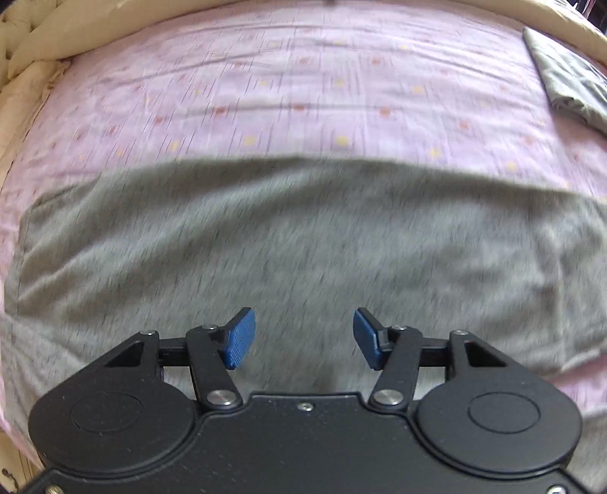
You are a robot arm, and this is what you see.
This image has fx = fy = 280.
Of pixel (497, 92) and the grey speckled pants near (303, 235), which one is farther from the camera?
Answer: Pixel (497, 92).
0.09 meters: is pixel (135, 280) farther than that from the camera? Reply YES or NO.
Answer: YES.
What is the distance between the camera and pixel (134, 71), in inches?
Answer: Approximately 13.0 inches.
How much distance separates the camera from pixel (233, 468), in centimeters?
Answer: Approximately 3.9 centimeters.
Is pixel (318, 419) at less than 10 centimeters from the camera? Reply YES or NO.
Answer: YES.
